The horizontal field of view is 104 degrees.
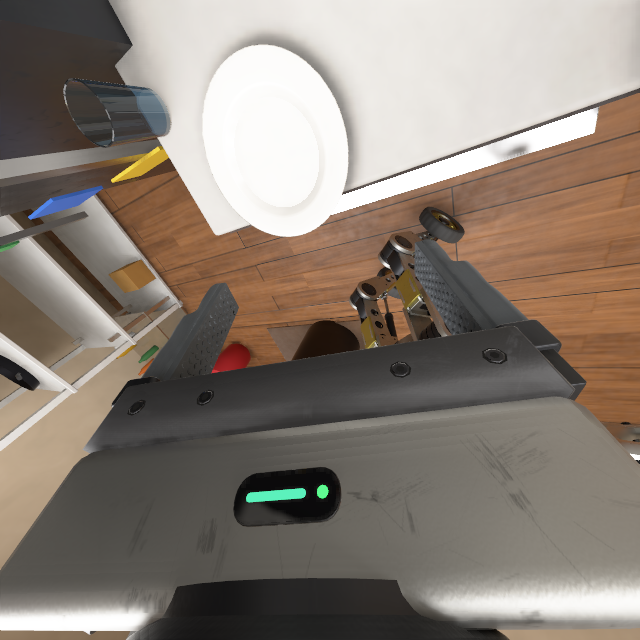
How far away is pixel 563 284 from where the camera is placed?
121.2 centimetres

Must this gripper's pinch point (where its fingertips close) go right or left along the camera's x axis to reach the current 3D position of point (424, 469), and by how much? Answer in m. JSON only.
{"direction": "right", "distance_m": 0.018}

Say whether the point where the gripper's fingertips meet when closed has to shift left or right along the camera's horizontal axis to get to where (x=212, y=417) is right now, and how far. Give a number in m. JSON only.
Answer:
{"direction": "left", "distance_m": 0.025}

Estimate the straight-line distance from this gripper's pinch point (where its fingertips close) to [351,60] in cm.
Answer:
32.6

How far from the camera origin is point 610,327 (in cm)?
126.4

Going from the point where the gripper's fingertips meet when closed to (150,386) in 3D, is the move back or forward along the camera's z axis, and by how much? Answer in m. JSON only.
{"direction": "back", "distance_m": 0.076}

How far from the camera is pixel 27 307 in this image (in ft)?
7.263

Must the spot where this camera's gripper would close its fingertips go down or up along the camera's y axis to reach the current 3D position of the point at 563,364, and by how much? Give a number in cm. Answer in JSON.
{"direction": "down", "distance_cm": 3.7}

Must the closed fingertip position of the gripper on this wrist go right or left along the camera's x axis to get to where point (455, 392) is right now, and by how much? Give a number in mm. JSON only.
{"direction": "right", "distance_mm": 29}

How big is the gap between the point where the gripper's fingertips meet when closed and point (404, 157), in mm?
300

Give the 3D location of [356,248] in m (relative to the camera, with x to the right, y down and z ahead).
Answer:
(0.209, -0.410, 1.438)

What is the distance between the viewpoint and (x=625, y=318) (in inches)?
47.91

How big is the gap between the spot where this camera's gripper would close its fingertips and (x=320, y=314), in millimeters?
1699

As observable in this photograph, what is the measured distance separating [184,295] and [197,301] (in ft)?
0.430

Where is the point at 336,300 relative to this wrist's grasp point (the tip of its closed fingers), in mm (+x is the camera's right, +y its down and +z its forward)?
(114, -108, 1570)

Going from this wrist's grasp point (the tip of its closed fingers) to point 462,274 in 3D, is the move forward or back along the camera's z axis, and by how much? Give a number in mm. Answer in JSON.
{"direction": "back", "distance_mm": 48}

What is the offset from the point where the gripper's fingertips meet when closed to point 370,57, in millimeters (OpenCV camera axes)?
(60, -283, 144)

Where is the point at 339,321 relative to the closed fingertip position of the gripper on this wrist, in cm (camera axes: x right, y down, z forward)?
(14.2, 3.6, 167.3)

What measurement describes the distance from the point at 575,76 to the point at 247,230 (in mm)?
1559

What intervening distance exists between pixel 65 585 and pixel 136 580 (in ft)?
0.043
